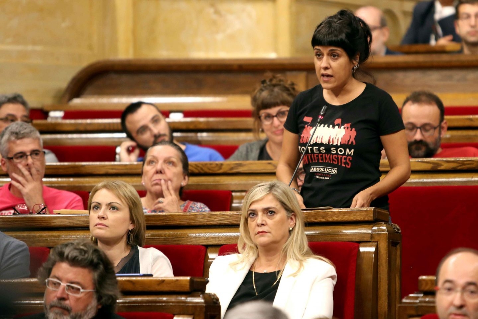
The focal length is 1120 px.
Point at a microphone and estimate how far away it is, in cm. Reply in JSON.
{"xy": [308, 142], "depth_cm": 361.4}
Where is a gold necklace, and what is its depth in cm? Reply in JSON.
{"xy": [255, 281], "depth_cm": 351.7}
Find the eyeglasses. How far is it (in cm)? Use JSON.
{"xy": [67, 287], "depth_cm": 304.2}
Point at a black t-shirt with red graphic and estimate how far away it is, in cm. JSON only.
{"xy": [342, 144], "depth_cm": 357.9}
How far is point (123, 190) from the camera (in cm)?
371.5
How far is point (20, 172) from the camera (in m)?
4.320
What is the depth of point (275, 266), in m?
3.527
